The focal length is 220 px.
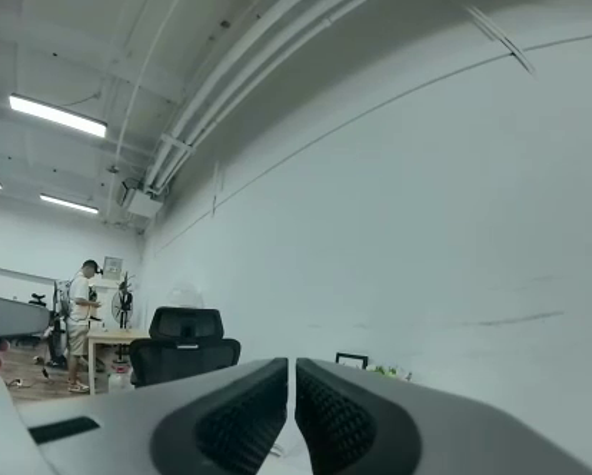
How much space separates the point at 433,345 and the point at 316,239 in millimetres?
731

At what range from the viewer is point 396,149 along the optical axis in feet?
3.095

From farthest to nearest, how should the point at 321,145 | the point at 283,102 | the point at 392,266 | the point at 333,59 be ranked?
the point at 283,102
the point at 333,59
the point at 321,145
the point at 392,266

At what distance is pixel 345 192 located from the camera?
1.093 meters

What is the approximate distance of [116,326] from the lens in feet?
13.621

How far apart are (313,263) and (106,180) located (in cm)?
503.3

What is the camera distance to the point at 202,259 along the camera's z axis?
7.038 ft

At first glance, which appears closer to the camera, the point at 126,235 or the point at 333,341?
the point at 333,341

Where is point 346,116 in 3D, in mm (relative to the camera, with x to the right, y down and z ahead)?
(309, -736, 1215)

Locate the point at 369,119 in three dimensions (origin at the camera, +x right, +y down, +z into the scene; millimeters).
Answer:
(407, -655, 1094)

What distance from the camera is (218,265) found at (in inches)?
73.18

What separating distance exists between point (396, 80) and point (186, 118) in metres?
1.785

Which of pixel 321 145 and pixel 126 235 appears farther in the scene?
pixel 126 235

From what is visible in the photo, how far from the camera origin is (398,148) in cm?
93.7

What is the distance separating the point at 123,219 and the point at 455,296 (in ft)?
21.563

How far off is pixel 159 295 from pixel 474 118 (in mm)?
4199

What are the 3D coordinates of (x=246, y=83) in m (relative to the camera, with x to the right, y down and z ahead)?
(-0.390, -1.252, 1.536)

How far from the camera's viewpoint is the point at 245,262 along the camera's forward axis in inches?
61.60

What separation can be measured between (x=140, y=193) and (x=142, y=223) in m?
2.589

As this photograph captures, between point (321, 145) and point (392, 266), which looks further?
point (321, 145)

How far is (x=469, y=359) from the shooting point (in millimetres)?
542

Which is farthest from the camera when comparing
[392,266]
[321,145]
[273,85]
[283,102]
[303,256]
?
[273,85]

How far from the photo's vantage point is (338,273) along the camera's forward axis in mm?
1001
